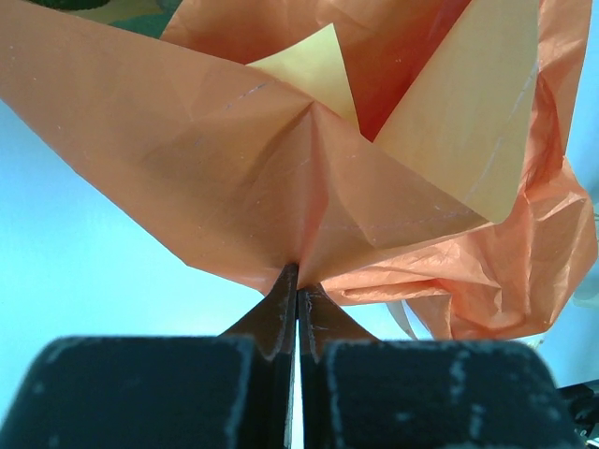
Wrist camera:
Of point (121,91) and point (46,171), nearest the camera position is point (121,91).
Given point (85,302) and point (62,64), the farther one from the lens is point (85,302).
The camera is separated from point (337,257) by 5 in.
The estimated depth of point (543,417) from the camera is 1 in.
